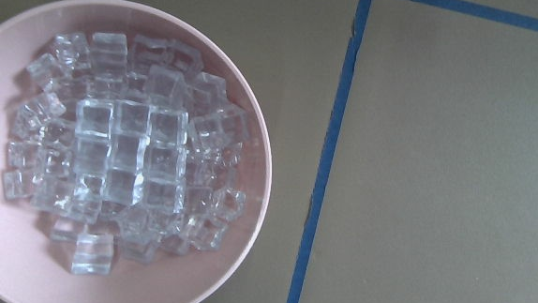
Query: Teleop here, how wide is the ice at (95, 250) so I can set the jaws?
[A] 5.3 cm
[B] 2.6 cm
Result: [B] 2.6 cm
Query: Camera-to-ice at (95, 250) range?
[A] 30.7 cm
[B] 60.0 cm
Result: [A] 30.7 cm
